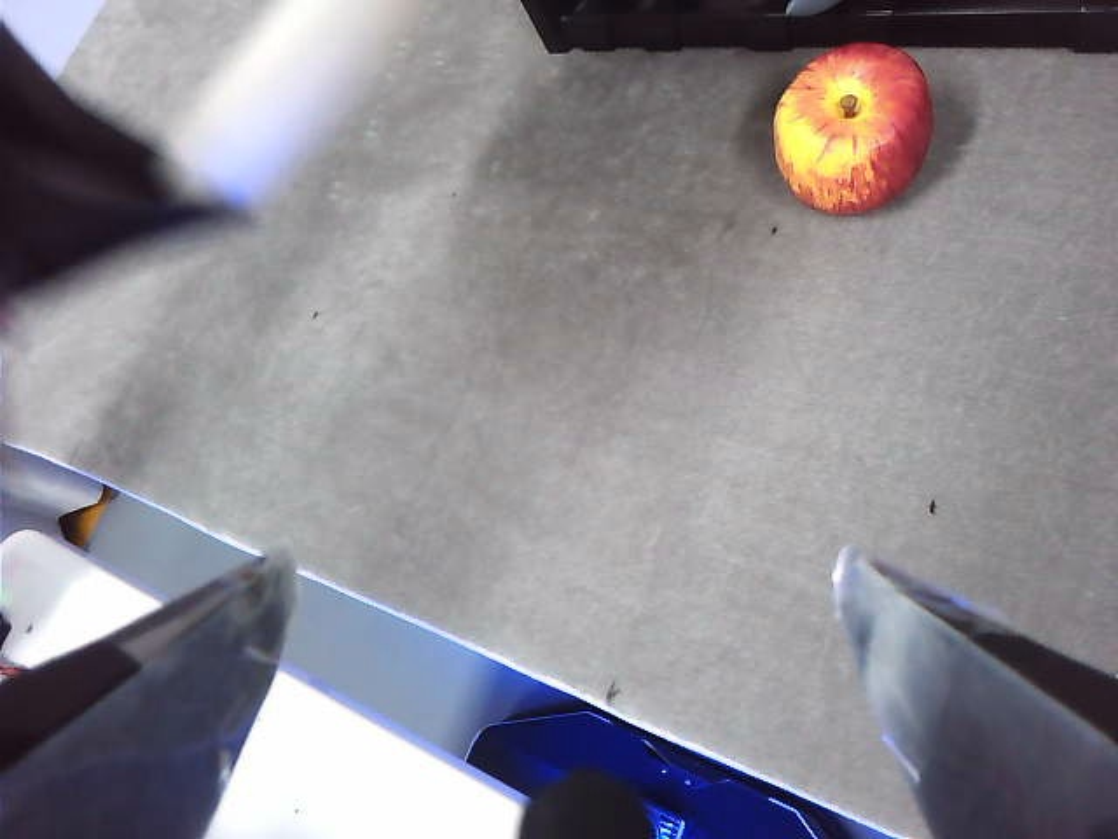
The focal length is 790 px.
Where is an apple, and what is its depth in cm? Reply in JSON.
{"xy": [853, 126], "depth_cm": 34.7}
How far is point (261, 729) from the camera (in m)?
0.42
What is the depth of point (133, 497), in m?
0.53
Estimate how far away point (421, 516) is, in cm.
43.6
